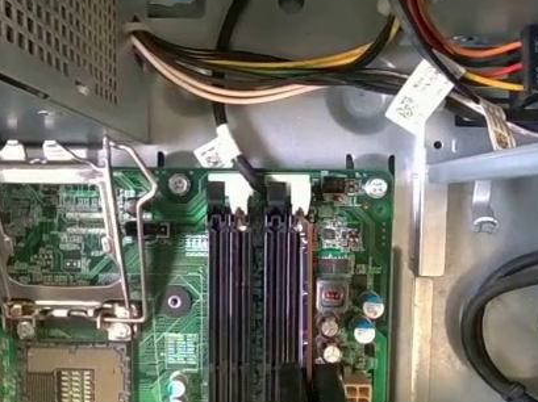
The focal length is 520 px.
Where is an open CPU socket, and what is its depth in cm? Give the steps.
Pixel: (76, 392)
Edge pixels: (24, 398), (125, 398)
Apparent size = 125 - 24 = 101 px
True size ≈ 3.8 cm
Depth = focal length × true size / apparent size = 520 × 3.8 / 101 = 19.6 cm
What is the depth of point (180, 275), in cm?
19.4
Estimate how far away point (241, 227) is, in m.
0.185
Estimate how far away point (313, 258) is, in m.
0.189
